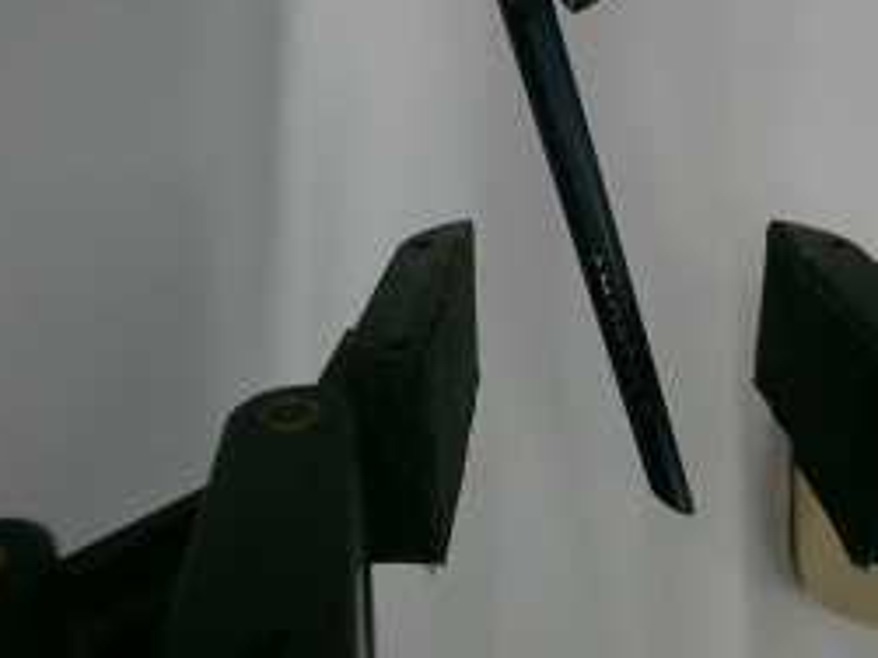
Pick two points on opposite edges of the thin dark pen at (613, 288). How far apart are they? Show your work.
Actual size ≈ 7.5 cm
Edges: (528, 11), (682, 513)
Size in pixels = sqrt((682 - 528)^2 + (513 - 11)^2) = 525 px
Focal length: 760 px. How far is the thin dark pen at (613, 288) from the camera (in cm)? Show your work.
Depth = focal length * actual size / size in pixels = 760 * 7.5 / 525 = 10.9 cm
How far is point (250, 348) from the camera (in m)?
0.161
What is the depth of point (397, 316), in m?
0.077
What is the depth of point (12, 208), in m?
0.141
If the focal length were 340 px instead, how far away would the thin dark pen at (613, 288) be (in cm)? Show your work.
Depth = focal length * actual size / size in pixels = 340 * 7.5 / 525 = 4.9 cm
